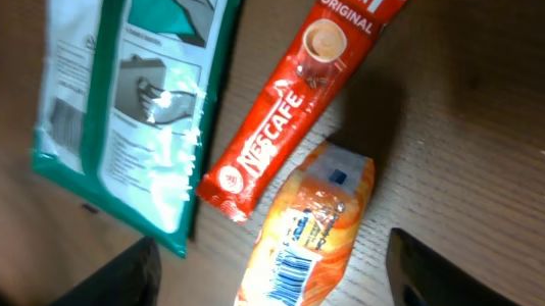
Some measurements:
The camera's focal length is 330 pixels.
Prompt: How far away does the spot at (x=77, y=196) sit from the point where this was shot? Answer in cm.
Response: roughly 24.4 centimetres

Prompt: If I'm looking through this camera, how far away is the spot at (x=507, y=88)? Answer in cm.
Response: roughly 12.6 centimetres

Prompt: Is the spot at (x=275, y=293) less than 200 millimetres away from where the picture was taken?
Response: yep

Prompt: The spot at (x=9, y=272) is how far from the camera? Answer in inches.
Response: roughly 12.6 inches

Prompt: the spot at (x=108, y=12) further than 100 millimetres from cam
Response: yep

